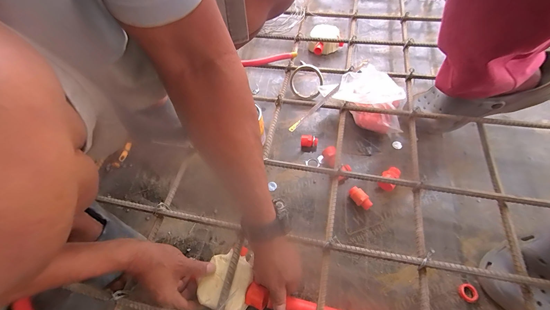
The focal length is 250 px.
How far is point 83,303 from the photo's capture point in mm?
475

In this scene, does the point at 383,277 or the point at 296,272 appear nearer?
the point at 296,272

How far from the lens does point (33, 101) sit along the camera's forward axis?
111mm

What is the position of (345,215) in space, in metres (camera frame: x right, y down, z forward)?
(0.146, 0.126, 0.519)

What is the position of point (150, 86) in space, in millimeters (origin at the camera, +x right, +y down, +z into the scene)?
(-200, -110, 403)

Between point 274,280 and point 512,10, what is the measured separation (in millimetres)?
446

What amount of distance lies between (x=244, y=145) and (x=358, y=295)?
350mm

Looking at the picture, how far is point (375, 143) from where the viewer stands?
2.006 feet

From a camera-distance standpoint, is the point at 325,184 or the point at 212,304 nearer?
the point at 212,304

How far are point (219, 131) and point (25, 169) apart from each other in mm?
183

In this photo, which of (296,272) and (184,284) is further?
(184,284)

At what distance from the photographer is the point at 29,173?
0.112 m

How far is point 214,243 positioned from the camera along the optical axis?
0.506m

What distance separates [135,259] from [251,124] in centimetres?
26.3

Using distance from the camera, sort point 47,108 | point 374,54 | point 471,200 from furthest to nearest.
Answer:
1. point 374,54
2. point 471,200
3. point 47,108

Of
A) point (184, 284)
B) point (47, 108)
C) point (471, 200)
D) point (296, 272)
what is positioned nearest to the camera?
point (47, 108)

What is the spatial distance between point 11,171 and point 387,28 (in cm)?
107.3

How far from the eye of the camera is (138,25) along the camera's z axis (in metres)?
0.201

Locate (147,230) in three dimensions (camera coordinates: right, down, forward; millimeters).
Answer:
(-269, 158, 526)

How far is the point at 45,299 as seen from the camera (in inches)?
18.34

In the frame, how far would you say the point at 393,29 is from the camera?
0.908 m

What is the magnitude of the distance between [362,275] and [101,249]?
1.395 ft

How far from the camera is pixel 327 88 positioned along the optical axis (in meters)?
0.618
